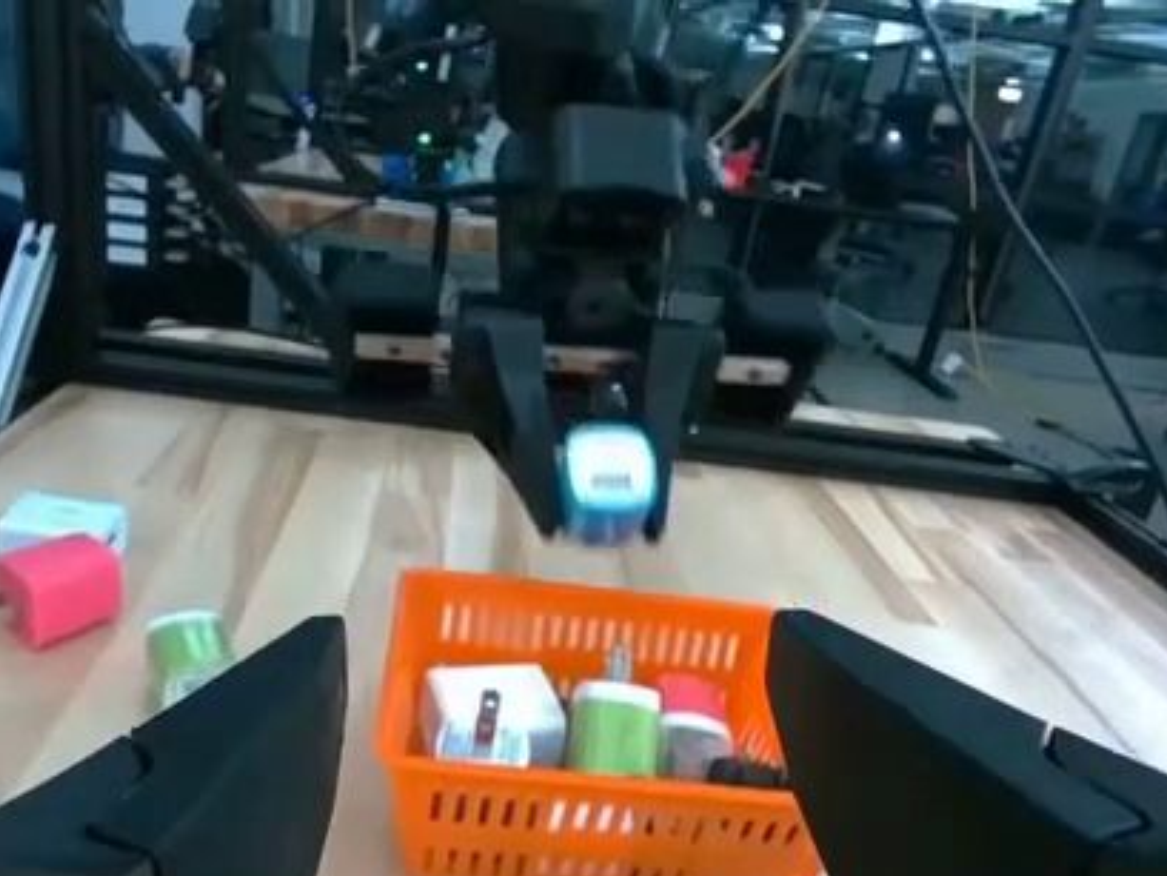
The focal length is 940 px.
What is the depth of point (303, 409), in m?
0.657
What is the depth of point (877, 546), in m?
0.581
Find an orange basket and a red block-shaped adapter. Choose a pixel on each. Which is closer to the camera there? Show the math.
Orange basket: at (569, 831), depth ≈ 27.7 cm
Red block-shaped adapter: at (55, 574), depth ≈ 36.9 cm
Depths: 27.7 < 36.9
Closer to the camera: orange basket
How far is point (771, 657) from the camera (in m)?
0.107
